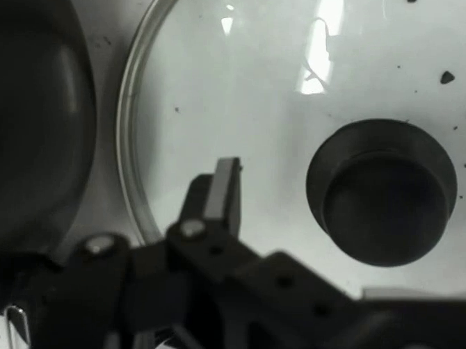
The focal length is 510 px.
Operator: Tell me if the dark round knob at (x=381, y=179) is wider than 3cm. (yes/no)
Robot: yes
